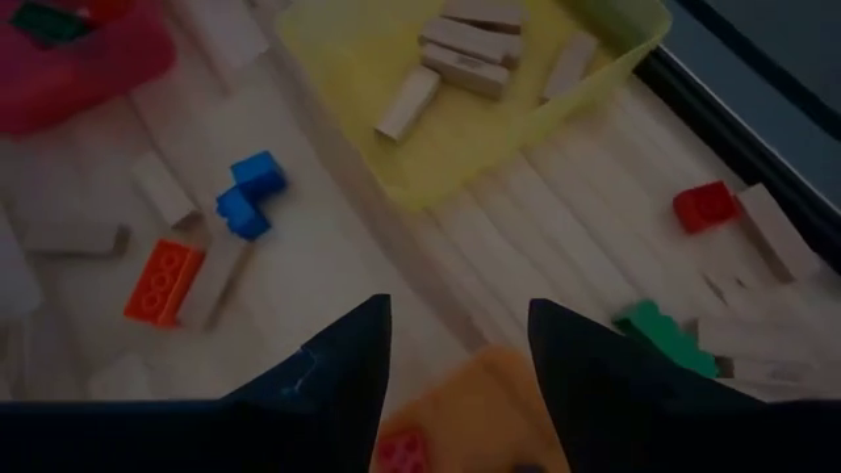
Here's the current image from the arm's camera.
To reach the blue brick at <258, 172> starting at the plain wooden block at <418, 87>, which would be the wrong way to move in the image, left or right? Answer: right
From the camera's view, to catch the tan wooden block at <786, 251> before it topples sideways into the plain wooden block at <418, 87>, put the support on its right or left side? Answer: left
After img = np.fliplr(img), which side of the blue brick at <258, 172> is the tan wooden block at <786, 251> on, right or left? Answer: left
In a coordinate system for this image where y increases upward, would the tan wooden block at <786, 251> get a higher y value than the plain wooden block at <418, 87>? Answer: no
